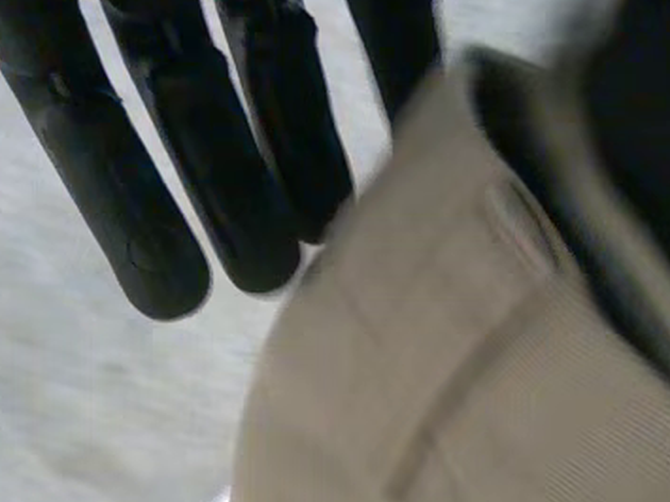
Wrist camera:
(1) As seen in the photo, which lies farther from the camera: the spot at pixel (61,253) or the spot at pixel (331,78)?
Solution: spot at pixel (331,78)
(2) Give me the range from the camera to the spot at pixel (110,446). (in centimeters) Digits only.
Solution: 61.8
(3) please estimate depth for the spot at pixel (82,297)
(in centimeters) Digits only.
Solution: 63.3
